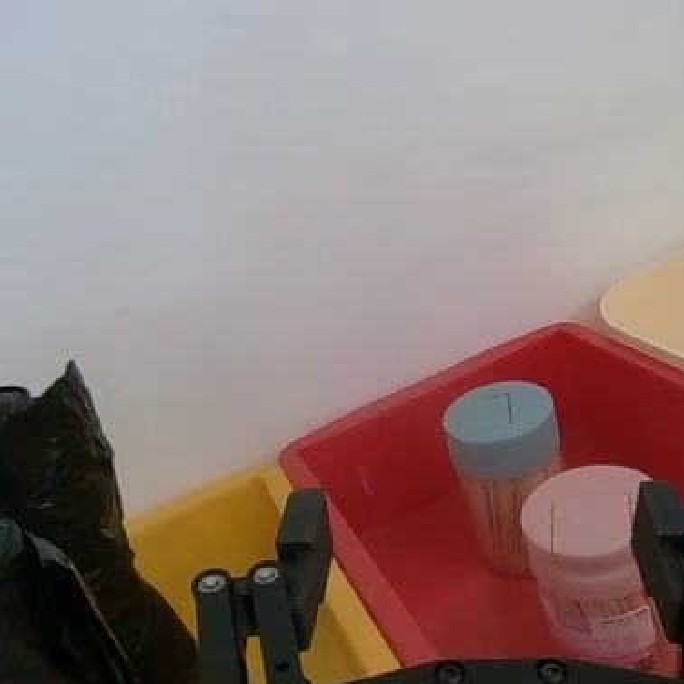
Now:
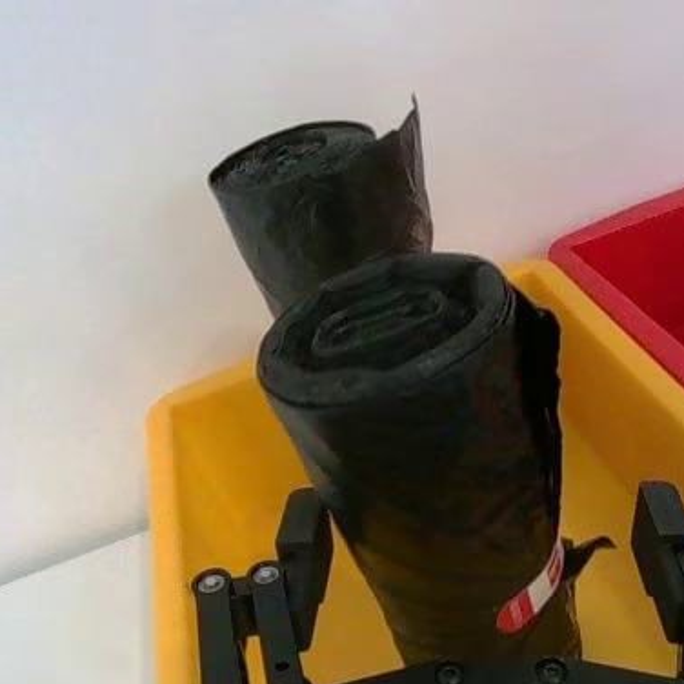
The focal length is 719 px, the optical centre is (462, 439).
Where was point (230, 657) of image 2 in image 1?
on the gripper
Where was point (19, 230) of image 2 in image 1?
out of view
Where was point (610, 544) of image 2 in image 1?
out of view
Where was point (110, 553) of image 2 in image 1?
out of view
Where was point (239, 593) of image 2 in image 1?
on the gripper
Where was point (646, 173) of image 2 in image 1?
[365, 380]
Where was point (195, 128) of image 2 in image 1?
out of view
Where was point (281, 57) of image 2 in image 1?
out of view
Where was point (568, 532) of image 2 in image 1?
out of view
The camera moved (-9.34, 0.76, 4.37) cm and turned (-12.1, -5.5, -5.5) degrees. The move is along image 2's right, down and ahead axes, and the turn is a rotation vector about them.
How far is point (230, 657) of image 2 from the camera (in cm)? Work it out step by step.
Same point in image 1: it moves with the camera, so can't triangulate
Depth by eye ≈ 13.4 cm
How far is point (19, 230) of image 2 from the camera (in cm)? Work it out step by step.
Same point in image 1: out of view, so can't triangulate
Depth by eye ≈ 24.6 cm
